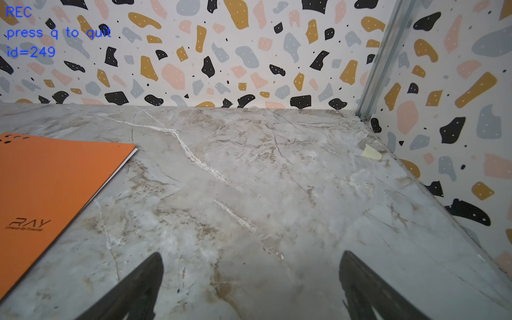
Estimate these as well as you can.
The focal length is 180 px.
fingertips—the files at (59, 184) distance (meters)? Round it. 0.31m
